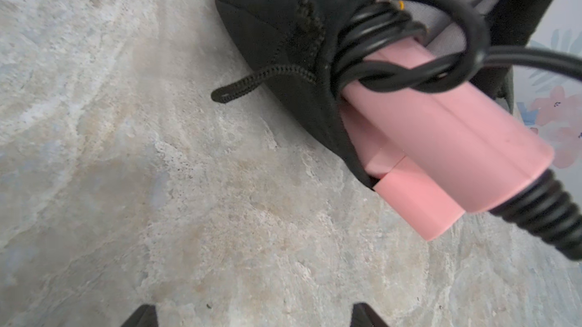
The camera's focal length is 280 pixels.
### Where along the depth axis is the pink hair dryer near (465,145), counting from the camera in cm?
10.3 centimeters

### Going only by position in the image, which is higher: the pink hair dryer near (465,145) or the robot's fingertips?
The pink hair dryer near (465,145)

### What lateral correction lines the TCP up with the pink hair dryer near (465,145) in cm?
Right 7.8 centimeters

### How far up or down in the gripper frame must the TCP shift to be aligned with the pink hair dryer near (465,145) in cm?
Up 4.5 centimeters

